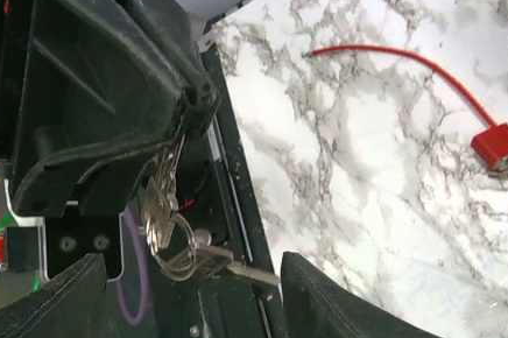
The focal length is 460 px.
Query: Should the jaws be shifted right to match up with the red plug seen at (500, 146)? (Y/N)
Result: Y
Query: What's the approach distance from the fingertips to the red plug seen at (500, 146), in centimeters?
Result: 20.3 cm
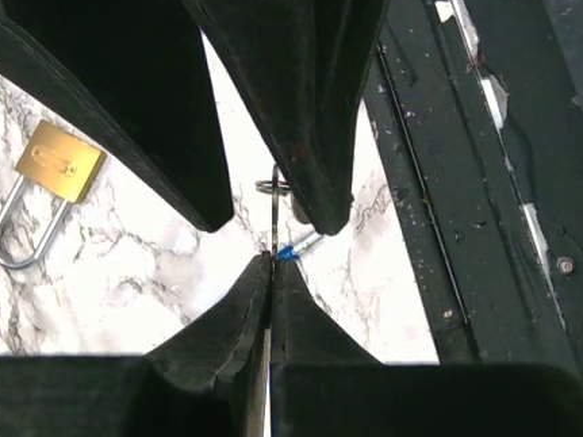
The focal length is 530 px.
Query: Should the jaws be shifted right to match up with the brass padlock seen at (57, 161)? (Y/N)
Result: N
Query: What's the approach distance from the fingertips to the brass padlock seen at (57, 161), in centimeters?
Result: 19.9 cm
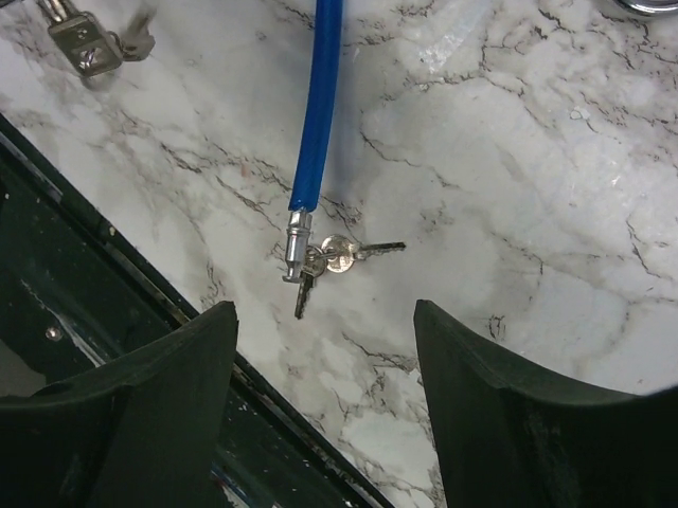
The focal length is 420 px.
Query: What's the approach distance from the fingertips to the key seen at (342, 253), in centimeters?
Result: 6.2 cm
